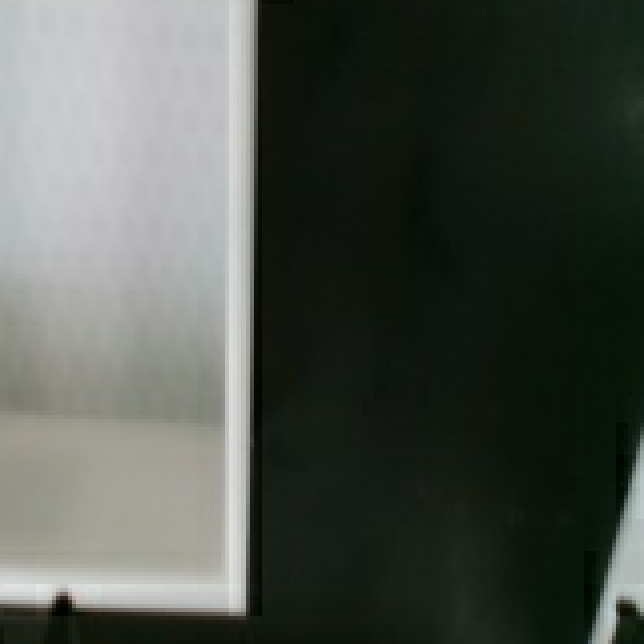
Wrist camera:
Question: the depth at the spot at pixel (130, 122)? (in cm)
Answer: 16.1

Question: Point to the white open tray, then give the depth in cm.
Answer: (46, 239), 16.6cm

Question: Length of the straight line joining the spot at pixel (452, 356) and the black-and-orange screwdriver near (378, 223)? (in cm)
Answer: no black-and-orange screwdriver visible

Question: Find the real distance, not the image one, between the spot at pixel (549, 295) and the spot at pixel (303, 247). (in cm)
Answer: 7.0

